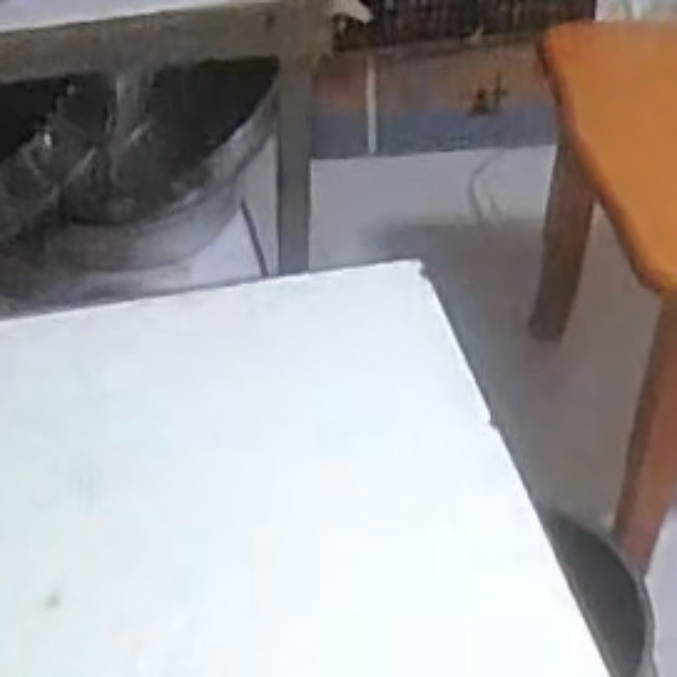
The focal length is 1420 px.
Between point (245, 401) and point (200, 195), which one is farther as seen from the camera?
point (200, 195)

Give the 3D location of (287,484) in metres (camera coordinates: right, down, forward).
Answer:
(-0.026, 0.075, 0.737)

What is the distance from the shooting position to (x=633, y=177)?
136.2 cm

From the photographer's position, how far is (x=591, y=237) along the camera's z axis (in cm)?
170.3

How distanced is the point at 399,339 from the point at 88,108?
0.558 m

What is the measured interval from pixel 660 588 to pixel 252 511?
929mm

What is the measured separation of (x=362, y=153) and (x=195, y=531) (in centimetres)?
149.9

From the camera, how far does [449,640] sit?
0.674m

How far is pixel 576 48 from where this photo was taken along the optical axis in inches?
64.11

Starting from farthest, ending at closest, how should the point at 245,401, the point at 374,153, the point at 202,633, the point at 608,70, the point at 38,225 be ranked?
1. the point at 374,153
2. the point at 608,70
3. the point at 38,225
4. the point at 245,401
5. the point at 202,633

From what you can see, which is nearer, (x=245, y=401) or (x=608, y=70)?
(x=245, y=401)

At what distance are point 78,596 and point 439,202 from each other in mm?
1538

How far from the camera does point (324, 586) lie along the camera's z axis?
0.703m

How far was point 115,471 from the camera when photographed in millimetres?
732

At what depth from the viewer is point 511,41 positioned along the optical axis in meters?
2.034

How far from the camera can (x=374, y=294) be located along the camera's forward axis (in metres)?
0.809

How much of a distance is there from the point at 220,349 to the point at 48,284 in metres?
0.634

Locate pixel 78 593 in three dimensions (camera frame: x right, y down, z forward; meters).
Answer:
(-0.124, 0.121, 0.679)

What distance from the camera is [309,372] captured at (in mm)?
778

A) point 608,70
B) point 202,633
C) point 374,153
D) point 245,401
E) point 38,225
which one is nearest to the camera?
point 202,633

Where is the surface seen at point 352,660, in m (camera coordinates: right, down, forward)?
(0.006, 0.149, 0.672)

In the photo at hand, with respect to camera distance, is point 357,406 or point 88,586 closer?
point 88,586

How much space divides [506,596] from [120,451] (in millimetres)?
209
